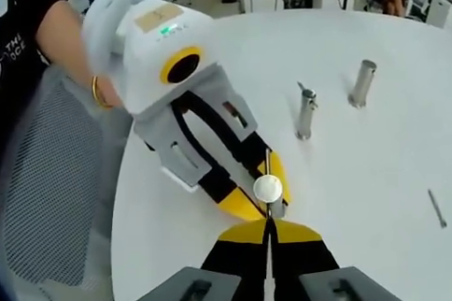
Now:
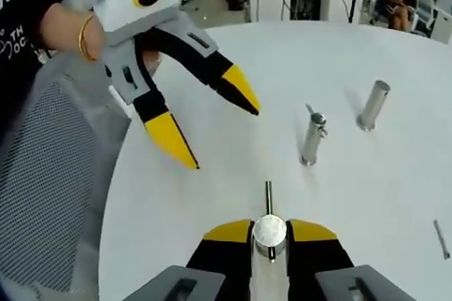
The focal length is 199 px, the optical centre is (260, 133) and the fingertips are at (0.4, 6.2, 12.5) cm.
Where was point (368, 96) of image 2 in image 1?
[357, 75]
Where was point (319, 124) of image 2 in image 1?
[310, 98]
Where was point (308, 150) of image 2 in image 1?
[302, 123]
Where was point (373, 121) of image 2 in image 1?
[363, 99]
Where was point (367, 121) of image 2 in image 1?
[358, 99]
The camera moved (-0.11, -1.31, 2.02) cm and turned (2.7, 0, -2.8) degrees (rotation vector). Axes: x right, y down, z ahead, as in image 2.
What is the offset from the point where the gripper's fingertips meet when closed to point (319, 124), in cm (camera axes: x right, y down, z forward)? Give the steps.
In image 1: (310, 98)
Lens distortion: too large to triangulate
Depth by eye ≈ 15.3 cm
Right of the camera ≈ 4.8 cm
Down from the camera ≈ -0.7 cm
From the fingertips = (right, down, depth) - fingertips = (4.8, -0.7, 15.3) - (0.4, 6.2, 12.5) = (4.4, -6.9, 2.8) cm
Between the fingers? no
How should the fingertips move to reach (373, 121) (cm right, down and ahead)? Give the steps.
In image 1: (363, 99)
Lens distortion: too large to triangulate
Depth by eye ≈ 21.6 cm
Right of the camera ≈ 13.9 cm
Down from the camera ≈ -1.4 cm
From the fingertips = (right, down, depth) - fingertips = (13.9, -1.4, 21.6) - (0.4, 6.2, 12.5) = (13.5, -7.6, 9.1) cm
Between the fingers? no
